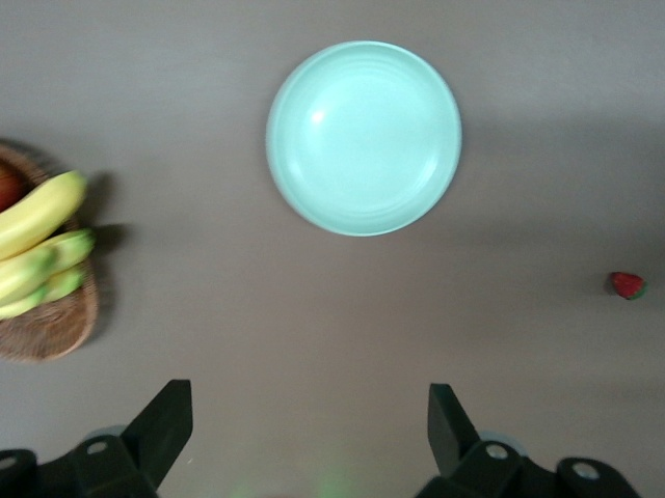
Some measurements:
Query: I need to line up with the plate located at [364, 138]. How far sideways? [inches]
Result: Estimate: 1.6in to the right.
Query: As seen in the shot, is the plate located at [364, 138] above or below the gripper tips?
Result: In the shot, the plate located at [364, 138] is above the gripper tips.
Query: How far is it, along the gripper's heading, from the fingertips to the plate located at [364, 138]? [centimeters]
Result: About 28.8cm, forward only.
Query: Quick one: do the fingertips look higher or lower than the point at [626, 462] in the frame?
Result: In the frame, the fingertips appear higher than the point at [626, 462].
